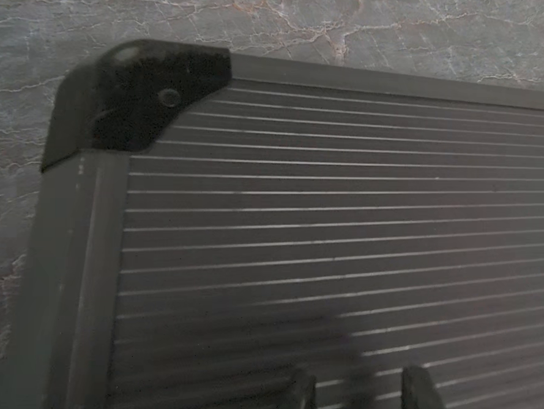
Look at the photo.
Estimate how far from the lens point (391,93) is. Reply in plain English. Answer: It's about 15.1 cm away.
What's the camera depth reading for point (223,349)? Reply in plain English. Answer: It's 10.7 cm away.
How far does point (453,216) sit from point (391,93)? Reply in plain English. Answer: They're about 5.0 cm apart.
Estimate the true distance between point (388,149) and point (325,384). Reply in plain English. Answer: My estimate is 7.4 cm.
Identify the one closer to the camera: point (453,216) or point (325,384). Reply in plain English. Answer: It's point (325,384).
